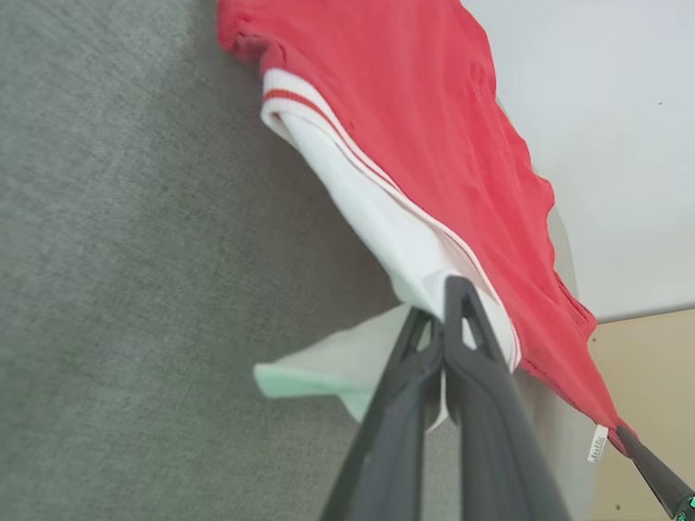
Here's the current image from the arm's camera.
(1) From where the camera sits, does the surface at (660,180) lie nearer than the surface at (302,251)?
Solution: No
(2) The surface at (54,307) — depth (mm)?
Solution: Approximately 143 millimetres
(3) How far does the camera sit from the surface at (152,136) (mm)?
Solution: Approximately 172 millimetres
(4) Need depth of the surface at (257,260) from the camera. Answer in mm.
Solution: Approximately 197 millimetres
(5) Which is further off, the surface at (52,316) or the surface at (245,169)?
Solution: The surface at (245,169)
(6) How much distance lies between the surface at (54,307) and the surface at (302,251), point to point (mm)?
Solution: Approximately 99 millimetres
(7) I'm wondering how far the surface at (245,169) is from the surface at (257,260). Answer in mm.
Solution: Approximately 39 millimetres
